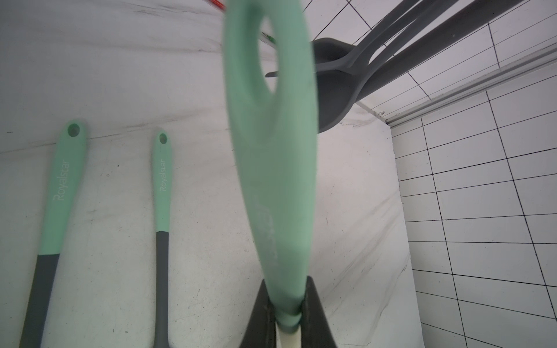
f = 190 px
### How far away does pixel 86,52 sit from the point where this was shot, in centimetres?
20.6 centimetres

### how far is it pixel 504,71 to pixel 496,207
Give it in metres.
0.318 metres

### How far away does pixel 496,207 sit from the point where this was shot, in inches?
19.1 inches

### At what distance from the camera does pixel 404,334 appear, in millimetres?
494 millimetres

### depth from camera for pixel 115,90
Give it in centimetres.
21.5 centimetres

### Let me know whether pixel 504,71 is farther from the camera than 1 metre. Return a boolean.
False

